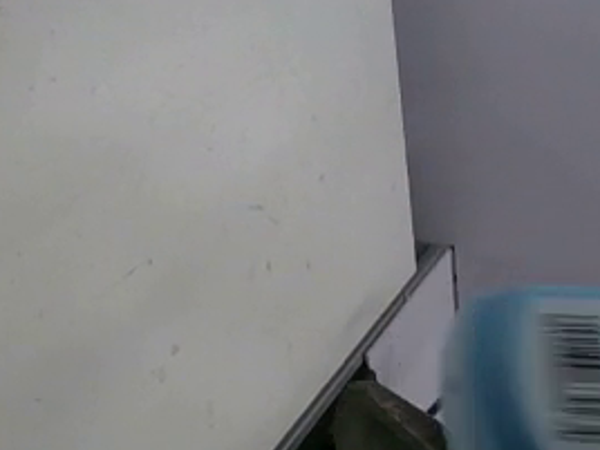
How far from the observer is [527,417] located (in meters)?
0.10

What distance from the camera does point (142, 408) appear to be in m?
0.39

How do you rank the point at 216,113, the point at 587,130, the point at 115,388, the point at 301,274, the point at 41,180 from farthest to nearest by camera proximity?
the point at 587,130 → the point at 301,274 → the point at 216,113 → the point at 115,388 → the point at 41,180

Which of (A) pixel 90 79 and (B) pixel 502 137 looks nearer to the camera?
(A) pixel 90 79

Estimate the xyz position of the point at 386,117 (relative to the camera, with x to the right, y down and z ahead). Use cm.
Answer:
(5.9, -7.5, 65.8)

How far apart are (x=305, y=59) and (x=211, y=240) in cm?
14.6

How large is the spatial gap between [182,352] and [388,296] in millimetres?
282

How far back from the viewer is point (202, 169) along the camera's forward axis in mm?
436

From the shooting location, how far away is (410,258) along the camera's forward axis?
28.21 inches

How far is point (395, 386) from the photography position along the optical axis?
687 mm

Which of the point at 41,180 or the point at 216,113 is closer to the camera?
the point at 41,180

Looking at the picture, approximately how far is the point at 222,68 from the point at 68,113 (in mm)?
123

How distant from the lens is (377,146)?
0.65 metres

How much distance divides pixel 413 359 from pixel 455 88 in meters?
0.21

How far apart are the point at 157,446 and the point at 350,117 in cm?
27.8

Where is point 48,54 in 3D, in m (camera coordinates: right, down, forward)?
(-0.096, -0.065, 0.331)

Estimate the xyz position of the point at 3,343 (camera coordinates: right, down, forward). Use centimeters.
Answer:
(-10.9, 4.4, 31.1)

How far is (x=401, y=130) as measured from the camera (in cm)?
68.8

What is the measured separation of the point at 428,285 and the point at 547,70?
18.5cm

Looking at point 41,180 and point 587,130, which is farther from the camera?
point 587,130

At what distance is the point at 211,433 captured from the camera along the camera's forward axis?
0.45m

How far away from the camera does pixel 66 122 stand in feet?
1.12

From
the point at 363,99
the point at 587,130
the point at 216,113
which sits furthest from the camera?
the point at 587,130
